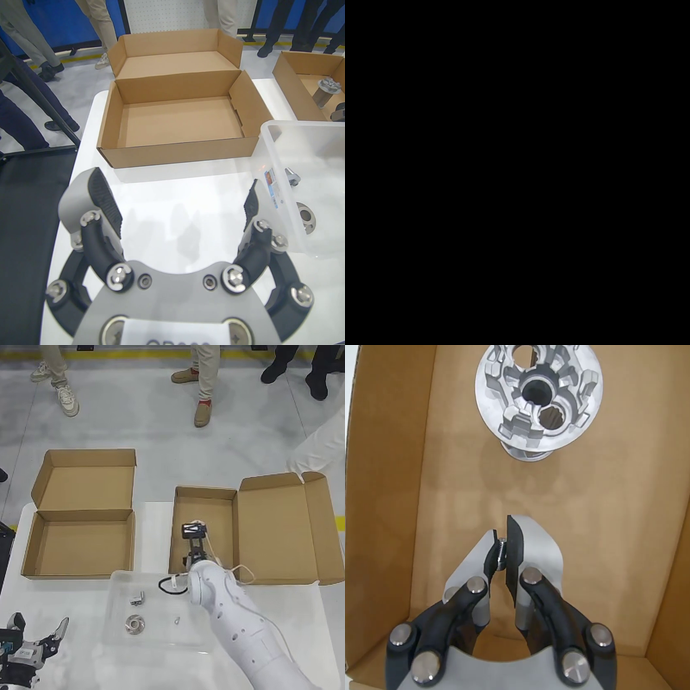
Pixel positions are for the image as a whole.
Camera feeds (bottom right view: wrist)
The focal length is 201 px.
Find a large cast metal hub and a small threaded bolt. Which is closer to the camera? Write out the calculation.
Large cast metal hub: at (539, 410), depth ≈ 9.3 cm
Small threaded bolt: at (499, 550), depth ≈ 11.8 cm
Comparison: 9.3 < 11.8
Answer: large cast metal hub
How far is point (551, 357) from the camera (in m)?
0.09
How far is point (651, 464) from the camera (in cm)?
15.6
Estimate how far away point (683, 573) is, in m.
0.15
